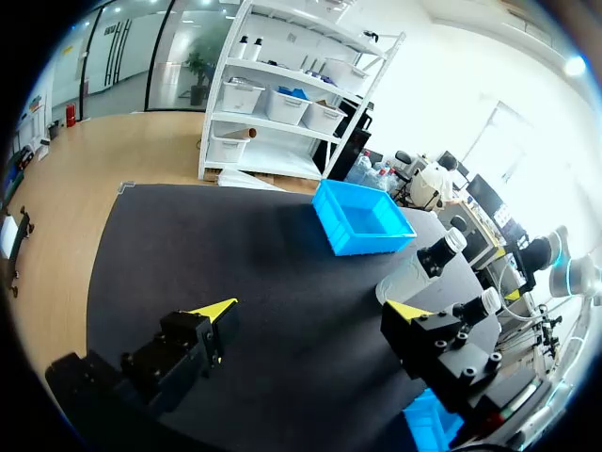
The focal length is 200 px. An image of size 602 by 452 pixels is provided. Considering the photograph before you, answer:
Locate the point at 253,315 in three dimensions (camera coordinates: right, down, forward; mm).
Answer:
(-81, 123, 257)

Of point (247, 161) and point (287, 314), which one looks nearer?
point (287, 314)

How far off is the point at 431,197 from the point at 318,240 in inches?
71.99

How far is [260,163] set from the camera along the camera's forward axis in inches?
61.69

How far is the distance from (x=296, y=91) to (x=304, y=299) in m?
1.465

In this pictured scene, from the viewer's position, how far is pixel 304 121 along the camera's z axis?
1.425 metres

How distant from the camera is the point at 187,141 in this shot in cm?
171.0

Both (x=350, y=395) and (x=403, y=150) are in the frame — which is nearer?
(x=350, y=395)

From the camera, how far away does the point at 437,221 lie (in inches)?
32.46

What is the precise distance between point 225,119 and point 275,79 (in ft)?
2.113

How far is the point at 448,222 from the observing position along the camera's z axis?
2.052 m

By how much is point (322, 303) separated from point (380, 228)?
31.0cm

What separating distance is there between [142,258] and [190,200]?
158 millimetres

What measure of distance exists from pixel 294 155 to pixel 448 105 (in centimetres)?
223.7

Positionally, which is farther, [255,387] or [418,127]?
[418,127]

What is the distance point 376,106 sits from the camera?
71.16 inches

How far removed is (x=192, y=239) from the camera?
0.958 feet

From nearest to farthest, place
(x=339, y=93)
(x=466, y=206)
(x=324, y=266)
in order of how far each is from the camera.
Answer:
(x=324, y=266)
(x=339, y=93)
(x=466, y=206)

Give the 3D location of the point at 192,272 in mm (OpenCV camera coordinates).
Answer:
(-177, 65, 257)

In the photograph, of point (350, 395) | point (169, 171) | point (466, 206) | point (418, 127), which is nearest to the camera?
point (350, 395)

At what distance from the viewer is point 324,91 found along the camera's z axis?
153.8 cm

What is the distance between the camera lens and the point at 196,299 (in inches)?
9.21

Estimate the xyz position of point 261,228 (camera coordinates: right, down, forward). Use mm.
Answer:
(-92, -3, 373)
